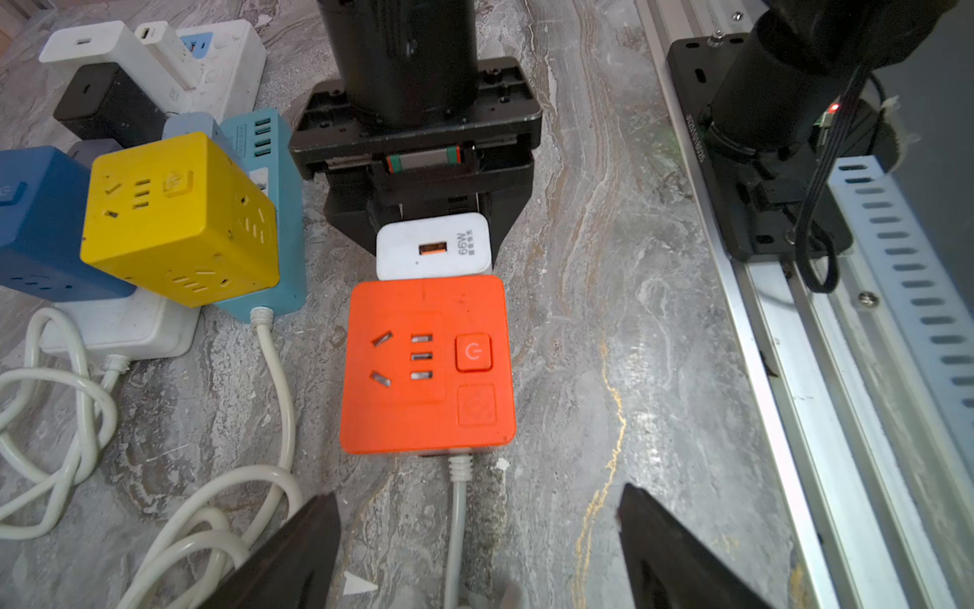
How long is the white plug at x=441, y=246? A rough figure will do.
=> 5 cm.
If I'm looking through this camera, how far away is the white plug at x=441, y=246? A rough figure will do.
=> 15 cm.
How wide does the hand have to open to take the orange socket cube at x=427, y=398? A rough figure will do.
=> 6 cm.
Please compute the straight-line distance between the orange socket cube at x=427, y=398 and the white plug at x=441, y=246. A rough figure will do.
=> 6 cm.
